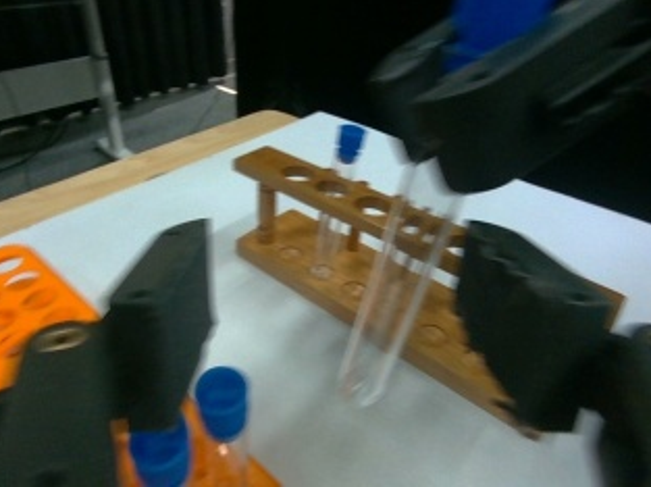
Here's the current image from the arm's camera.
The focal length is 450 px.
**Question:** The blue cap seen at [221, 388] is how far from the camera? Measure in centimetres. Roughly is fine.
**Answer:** 13

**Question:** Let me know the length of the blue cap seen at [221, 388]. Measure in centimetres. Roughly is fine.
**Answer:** 2

